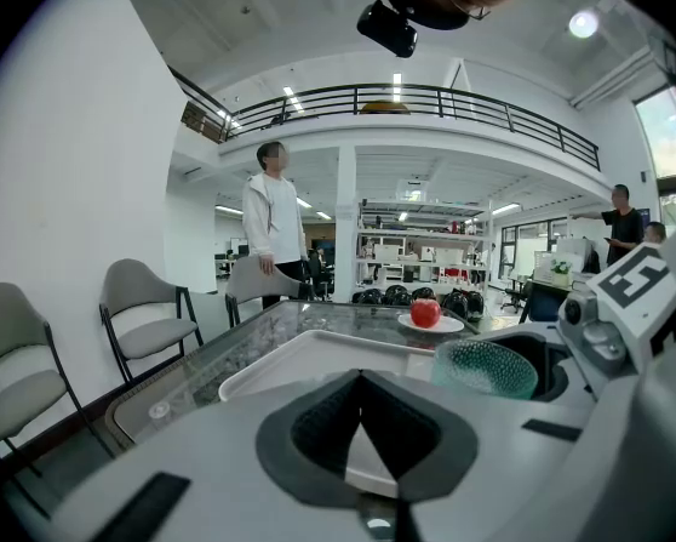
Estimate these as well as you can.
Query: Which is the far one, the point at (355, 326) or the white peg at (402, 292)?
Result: white peg not found
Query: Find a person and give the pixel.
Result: (273, 223)
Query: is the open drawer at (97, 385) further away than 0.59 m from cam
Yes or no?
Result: open drawer not found
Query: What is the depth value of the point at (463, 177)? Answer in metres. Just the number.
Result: 2.98
